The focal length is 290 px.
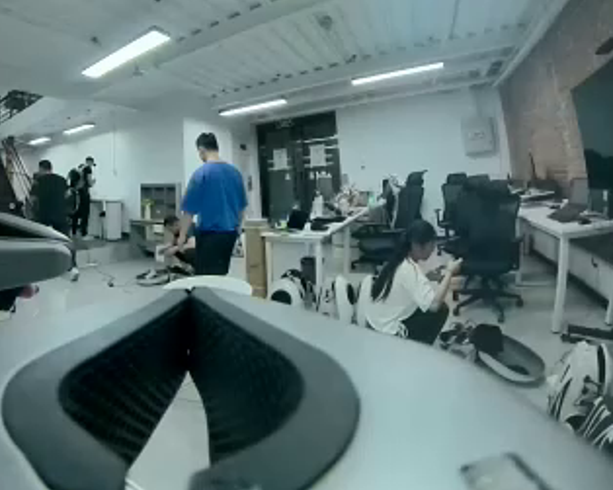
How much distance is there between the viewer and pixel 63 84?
8.617ft

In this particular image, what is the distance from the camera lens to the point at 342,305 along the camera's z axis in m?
2.618

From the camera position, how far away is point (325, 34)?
2845 mm

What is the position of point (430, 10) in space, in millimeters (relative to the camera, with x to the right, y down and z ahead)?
(1522, -2248, 2575)

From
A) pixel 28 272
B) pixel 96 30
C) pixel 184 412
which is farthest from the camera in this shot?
pixel 96 30

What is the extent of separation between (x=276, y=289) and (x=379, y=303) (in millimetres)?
873

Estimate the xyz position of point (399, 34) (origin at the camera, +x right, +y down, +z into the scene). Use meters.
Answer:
(1.304, -2.353, 3.083)

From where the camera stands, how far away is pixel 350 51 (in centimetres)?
347.5

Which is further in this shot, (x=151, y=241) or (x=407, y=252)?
(x=151, y=241)

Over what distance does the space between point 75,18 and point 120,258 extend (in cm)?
379.1

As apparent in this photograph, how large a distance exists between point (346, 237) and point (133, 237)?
3461 mm

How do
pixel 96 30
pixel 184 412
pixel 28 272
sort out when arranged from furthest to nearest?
pixel 96 30, pixel 184 412, pixel 28 272

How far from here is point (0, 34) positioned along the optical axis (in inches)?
49.66

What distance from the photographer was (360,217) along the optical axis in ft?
13.938

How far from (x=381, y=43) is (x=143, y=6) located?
2.946m

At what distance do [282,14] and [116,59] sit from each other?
157.2 cm

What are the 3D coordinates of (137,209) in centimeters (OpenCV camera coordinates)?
(-282.4, -47.2, 448.6)

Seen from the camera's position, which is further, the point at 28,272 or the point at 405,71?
the point at 405,71

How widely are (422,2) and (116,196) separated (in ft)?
17.458

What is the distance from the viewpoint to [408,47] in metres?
3.491

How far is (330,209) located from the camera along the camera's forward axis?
12.939ft

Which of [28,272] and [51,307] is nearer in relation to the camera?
[28,272]

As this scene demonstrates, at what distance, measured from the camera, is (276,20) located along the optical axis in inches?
82.12
